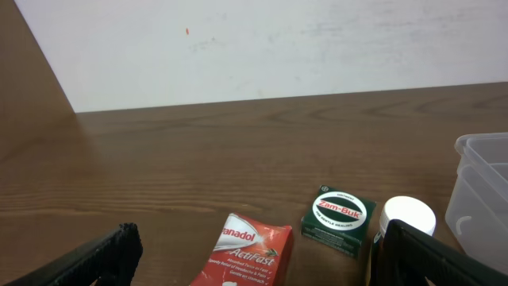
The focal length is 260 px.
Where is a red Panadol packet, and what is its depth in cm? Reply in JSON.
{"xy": [249, 257], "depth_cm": 22.9}
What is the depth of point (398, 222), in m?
0.088
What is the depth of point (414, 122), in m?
0.456
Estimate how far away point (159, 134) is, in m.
0.528
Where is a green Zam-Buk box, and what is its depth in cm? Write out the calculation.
Location: (336, 219)
Edge pixels: (310, 209), (367, 230)
Size in pixels = √((367 − 310)² + (230 − 209)²) = 61 px
True size ≈ 5.9 cm
Distance = focal length × true size / size in pixels = 260 × 5.9 / 61 = 25.1 cm
